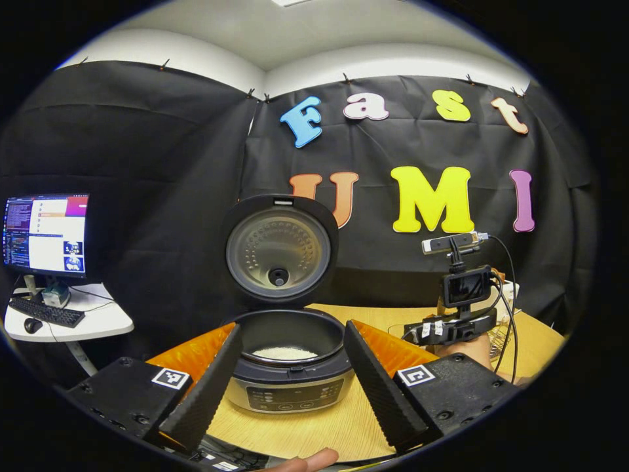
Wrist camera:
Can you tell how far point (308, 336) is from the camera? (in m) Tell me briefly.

Measured from the camera, point (308, 336) is 0.350 meters away.

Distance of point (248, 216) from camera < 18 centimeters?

nope

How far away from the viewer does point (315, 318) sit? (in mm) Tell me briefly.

Measured from the camera, point (315, 318) is 349 millimeters away.

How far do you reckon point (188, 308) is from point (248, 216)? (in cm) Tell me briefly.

The Euclidean distance from point (188, 308) to point (248, 216) measures 77.0 centimeters.

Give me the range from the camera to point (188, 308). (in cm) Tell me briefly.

The distance from the camera to point (188, 308) is 77.1 centimeters.

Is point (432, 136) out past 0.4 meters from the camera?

yep

